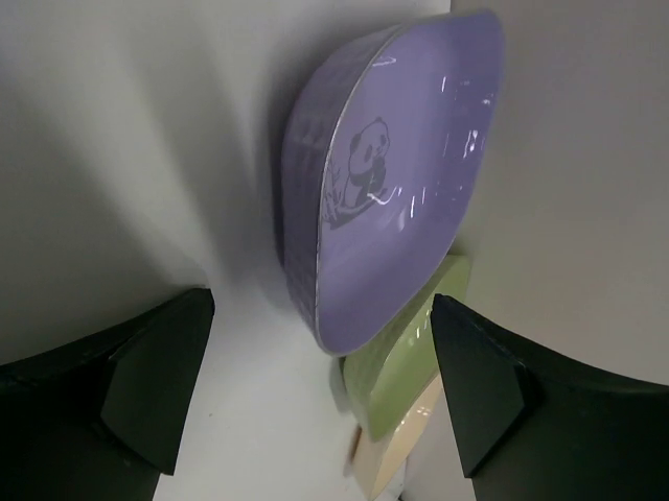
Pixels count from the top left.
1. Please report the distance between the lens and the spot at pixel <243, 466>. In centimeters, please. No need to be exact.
Looks like 23 centimeters.
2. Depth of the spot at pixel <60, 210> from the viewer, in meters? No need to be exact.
About 0.10 meters from the camera.
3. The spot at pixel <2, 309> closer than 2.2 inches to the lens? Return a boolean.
False
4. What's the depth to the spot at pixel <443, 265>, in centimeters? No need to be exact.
29 centimeters from the camera.
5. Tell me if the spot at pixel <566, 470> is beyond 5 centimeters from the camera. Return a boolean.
True
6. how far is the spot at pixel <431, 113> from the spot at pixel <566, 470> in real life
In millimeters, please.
About 176 millimeters apart.
